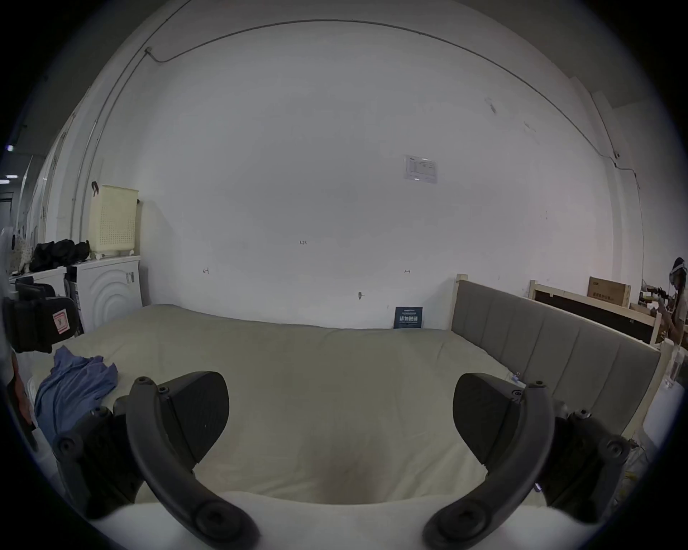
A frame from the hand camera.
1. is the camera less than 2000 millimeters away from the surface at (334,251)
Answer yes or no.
Yes.
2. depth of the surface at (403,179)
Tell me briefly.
Seen from the camera, the surface at (403,179) lies at a depth of 1097 millimeters.
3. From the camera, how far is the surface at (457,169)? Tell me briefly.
In camera coordinates, the surface at (457,169) has a depth of 1098 millimeters.
